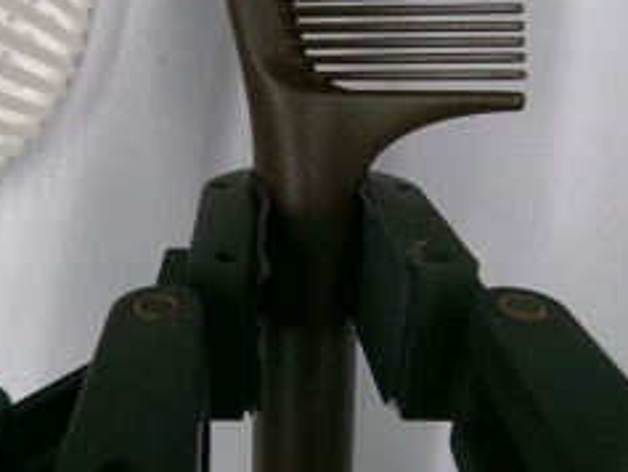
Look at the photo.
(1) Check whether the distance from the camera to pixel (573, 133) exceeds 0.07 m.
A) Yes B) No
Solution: A
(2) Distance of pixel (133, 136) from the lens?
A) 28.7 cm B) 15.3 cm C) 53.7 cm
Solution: B
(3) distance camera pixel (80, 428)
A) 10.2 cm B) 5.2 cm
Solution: B
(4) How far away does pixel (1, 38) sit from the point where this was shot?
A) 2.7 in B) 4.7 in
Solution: B
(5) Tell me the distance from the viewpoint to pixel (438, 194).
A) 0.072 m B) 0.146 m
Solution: B
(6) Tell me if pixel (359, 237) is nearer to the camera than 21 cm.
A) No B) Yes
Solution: B
